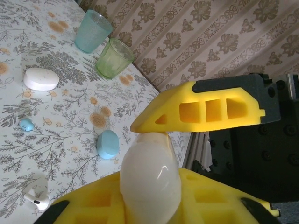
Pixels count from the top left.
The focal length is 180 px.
[request] depth from camera for the tiny light-blue earbud @ (26, 124)
[reply] 28.2 centimeters
[request] how far away is the point at (224, 63) from the camera in this shot
[reply] 64.5 centimeters
[request] From where the camera is, is the desk @ (70, 99) the more distant one compared to the white stemmed earbud @ (38, 200)? Yes or no?
[reply] yes
[request] Give me the range from the camera to the point at (33, 20).
[reply] 45.4 centimeters
